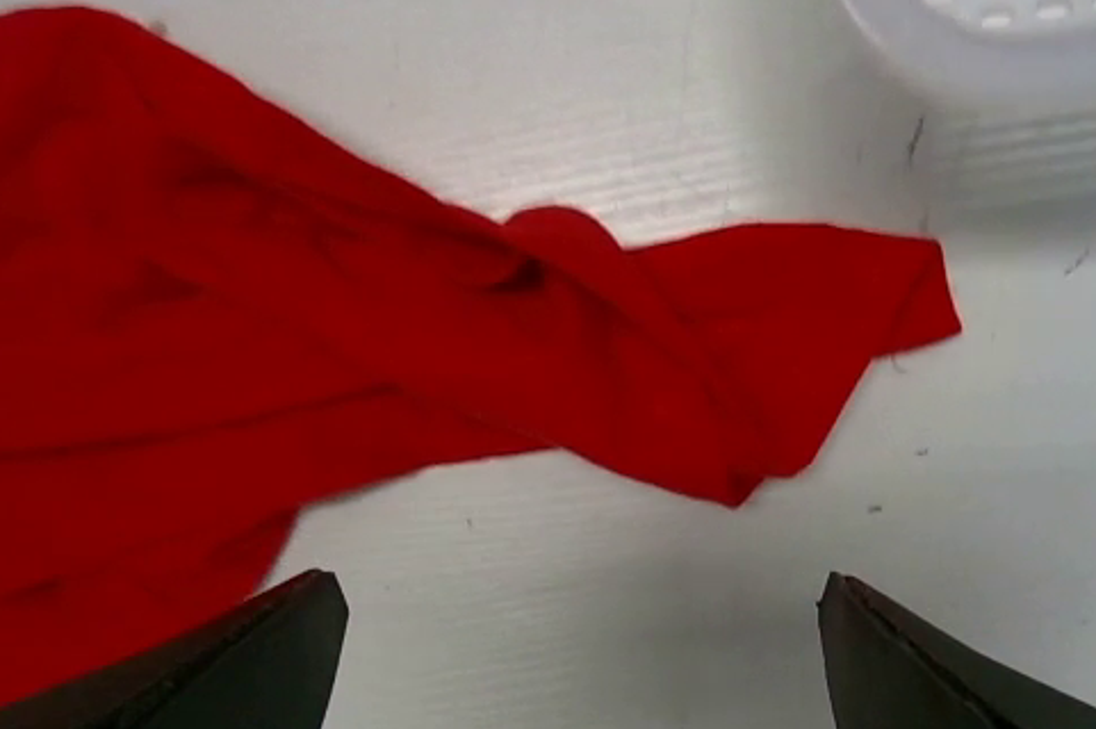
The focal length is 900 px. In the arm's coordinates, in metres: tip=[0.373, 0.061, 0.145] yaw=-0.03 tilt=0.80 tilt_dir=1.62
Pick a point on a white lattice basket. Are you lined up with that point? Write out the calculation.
White lattice basket: pixel (1076, 62)
Spot straight below the gripper: (634, 510)
Gap right in the picture ≈ 0.126 m
Gap up in the picture ≈ 0.132 m
Picture right, in the arm's axes = (cos(yaw), sin(yaw)) = (cos(-0.03), sin(-0.03)) = (1.000, -0.030)
Picture up, in the arm's axes = (-sin(yaw), cos(yaw)) = (0.030, 1.000)
Move = gap right × picture right + gap up × picture up = 0.126 × (1.000, -0.030) + 0.132 × (0.030, 1.000) = (0.130, 0.128) m
Target = tip + move = (0.373, 0.061) + (0.130, 0.128) = (0.503, 0.189) m
Length of the move = √(0.130² + 0.128²) = 0.182 m
Lined up (within 0.02 m)? 0.182 ≥ 0.02, so no
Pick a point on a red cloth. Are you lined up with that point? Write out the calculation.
Red cloth: pixel (178, 322)
Spot straight below the gripper: (634, 510)
Gap right in the picture ≈ -0.137 m
Gap up in the picture ≈ 0.057 m
Picture right, in the arm's axes = (cos(yaw), sin(yaw)) = (cos(-0.03), sin(-0.03)) = (1.000, -0.030)
Picture up, in the arm's axes = (-sin(yaw), cos(yaw)) = (0.030, 1.000)
Move = gap right × picture right + gap up × picture up = -0.137 × (1.000, -0.030) + 0.057 × (0.030, 1.000) = (-0.135, 0.061) m
Target = tip + move = (0.373, 0.061) + (-0.135, 0.061) = (0.238, 0.122) m
Length of the move = √((-0.135)² + 0.061²) = 0.148 m
Lined up (within 0.02 m)? 0.148 ≥ 0.02, so no
